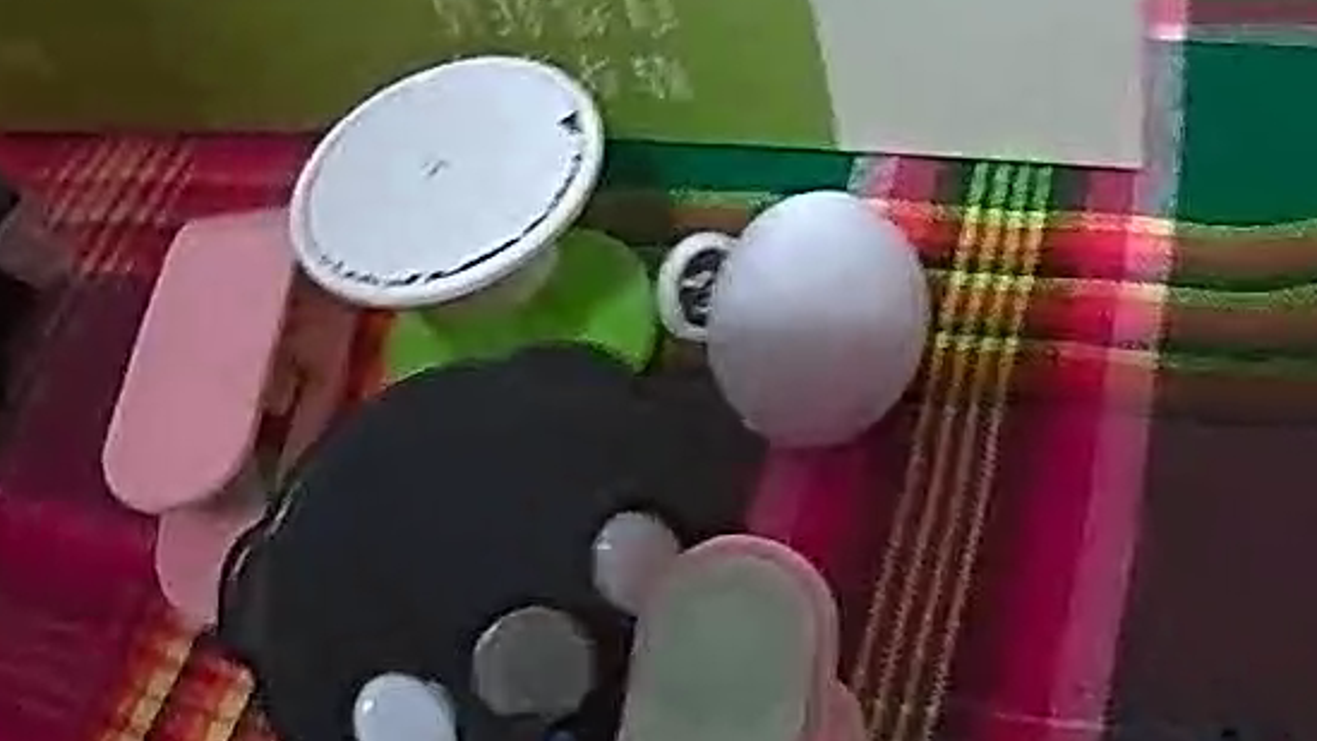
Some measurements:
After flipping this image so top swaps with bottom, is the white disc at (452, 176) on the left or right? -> left
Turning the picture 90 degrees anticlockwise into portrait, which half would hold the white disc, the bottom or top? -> bottom
